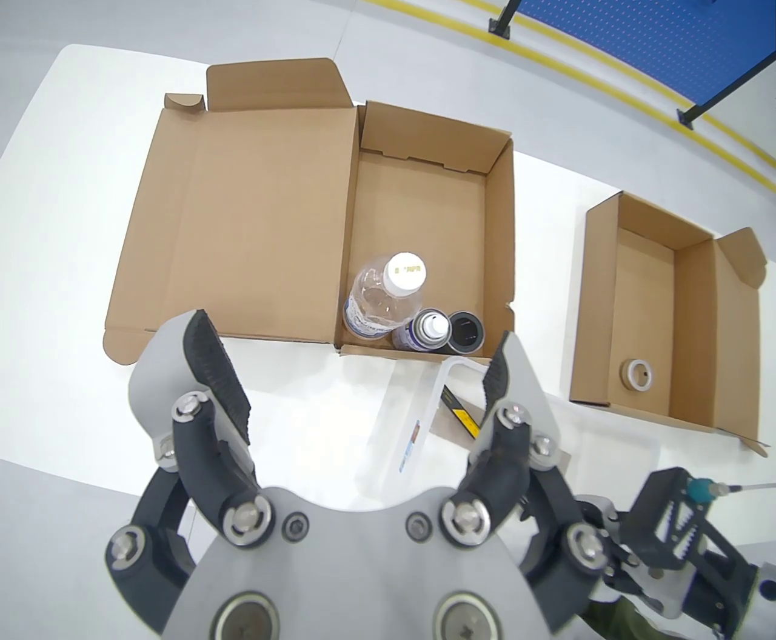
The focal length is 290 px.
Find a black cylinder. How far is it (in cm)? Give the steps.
Pixel: (467, 331)
Opposite edges: (461, 354), (469, 313)
Size in pixels = √((469 - 461)² + (354 - 313)²) = 42 px
True size ≈ 5.0 cm
Depth = focal length · true size / size in pixels = 290 · 5.0 / 42 = 34.5 cm
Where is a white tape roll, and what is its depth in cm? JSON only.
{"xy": [638, 374], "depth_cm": 44.4}
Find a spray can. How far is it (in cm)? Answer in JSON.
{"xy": [427, 329], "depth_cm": 29.4}
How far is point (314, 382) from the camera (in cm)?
37.3
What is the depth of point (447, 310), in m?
0.411
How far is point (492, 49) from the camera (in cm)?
158.2
